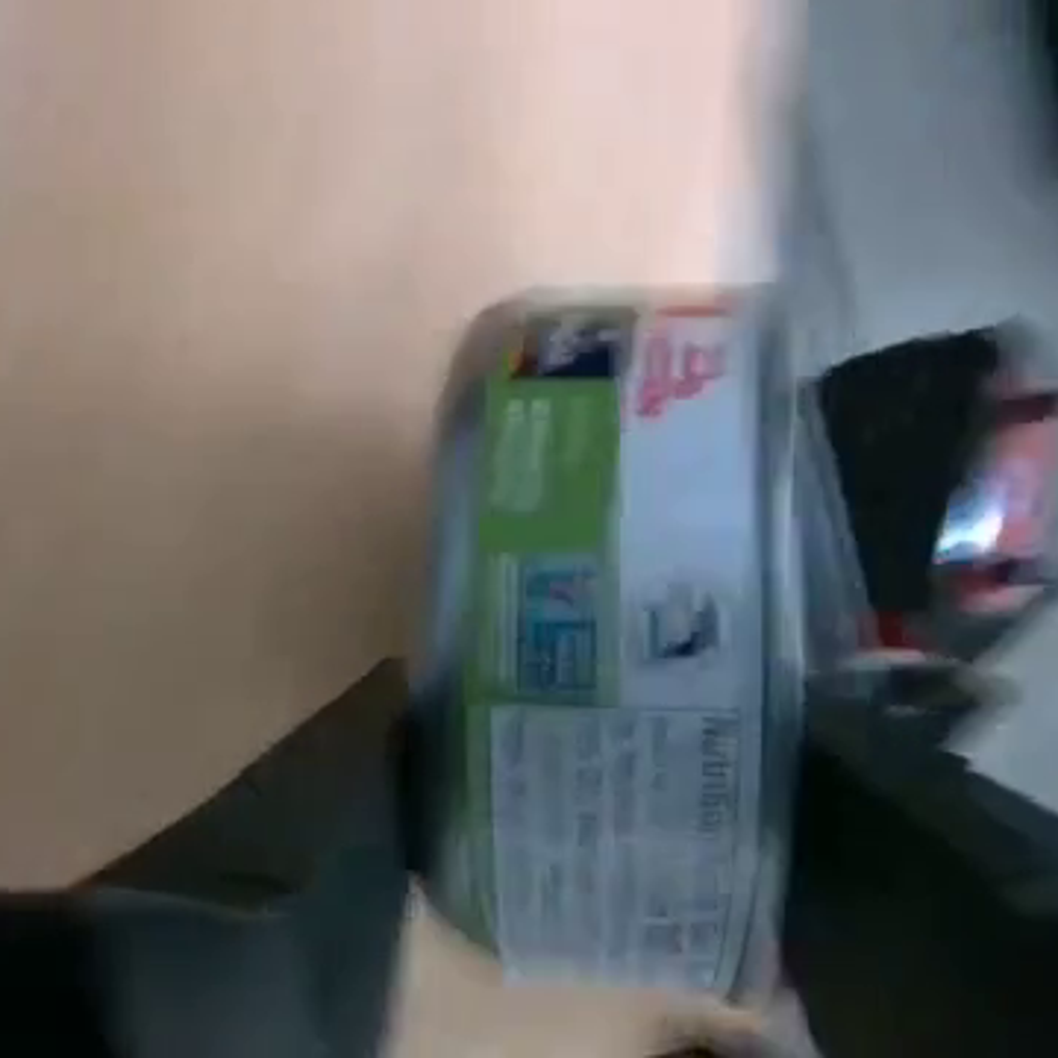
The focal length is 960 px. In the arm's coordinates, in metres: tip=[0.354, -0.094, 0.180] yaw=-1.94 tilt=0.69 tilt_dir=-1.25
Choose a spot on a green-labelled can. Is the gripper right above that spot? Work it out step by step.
Green-labelled can: pixel (612, 636)
Spot straight below the gripper: (425, 672)
Gap right in the image ≈ -0.016 m (measured parallel to the ground, though from here the point appears right of the landing spot)
Gap up in the image ≈ 0.008 m
Image right, in the arm's axes = (cos(yaw), sin(yaw)) = (cos(-1.94), sin(-1.94)) = (-0.361, -0.933)
Image up, in the arm's axes = (-sin(yaw), cos(yaw)) = (0.933, -0.361)
Move = gap right * image right + gap up * image up = -0.016 * (-0.361, -0.933) + 0.008 * (0.933, -0.361) = (0.013, 0.012) m
New position = tip + move = (0.354, -0.094) + (0.013, 0.012) = (0.367, -0.082) m
Distance to move = sqrt(0.013^2 + 0.012^2) = 0.018 m
Lined up (within 0.02 m)? 0.018 < 0.02, so yes
